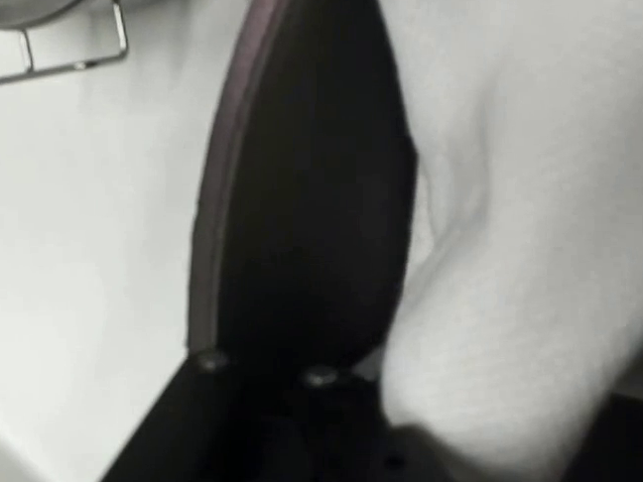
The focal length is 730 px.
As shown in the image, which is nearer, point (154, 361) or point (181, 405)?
point (181, 405)

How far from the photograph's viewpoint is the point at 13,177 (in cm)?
23.2

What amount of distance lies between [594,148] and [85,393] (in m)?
0.192

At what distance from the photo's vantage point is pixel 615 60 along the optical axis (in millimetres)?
96

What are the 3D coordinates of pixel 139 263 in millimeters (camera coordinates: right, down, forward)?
(-55, 7, 218)

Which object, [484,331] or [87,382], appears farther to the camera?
[87,382]

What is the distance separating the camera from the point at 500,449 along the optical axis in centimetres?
10.6

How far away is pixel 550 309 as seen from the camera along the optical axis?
0.103 m

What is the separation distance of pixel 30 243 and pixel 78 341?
1.40 inches

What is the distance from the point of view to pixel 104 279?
0.738ft

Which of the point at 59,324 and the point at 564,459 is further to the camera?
the point at 59,324

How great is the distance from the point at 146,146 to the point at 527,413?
0.140 m

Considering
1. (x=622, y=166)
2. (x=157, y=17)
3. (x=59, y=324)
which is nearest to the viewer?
(x=622, y=166)

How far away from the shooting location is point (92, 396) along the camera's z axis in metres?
0.238

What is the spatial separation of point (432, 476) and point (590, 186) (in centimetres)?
4.4

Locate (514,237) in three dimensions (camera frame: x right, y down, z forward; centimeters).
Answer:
(2.7, 0.0, 10.4)

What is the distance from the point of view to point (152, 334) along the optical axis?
22.2cm

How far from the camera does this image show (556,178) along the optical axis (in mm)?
101

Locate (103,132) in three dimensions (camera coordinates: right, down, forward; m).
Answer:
(-0.064, -0.032, 0.214)

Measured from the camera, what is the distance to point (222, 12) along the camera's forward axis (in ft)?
0.622

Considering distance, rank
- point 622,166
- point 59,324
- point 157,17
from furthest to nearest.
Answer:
point 59,324 → point 157,17 → point 622,166

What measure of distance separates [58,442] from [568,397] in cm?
19.7

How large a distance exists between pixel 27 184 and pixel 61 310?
42 mm
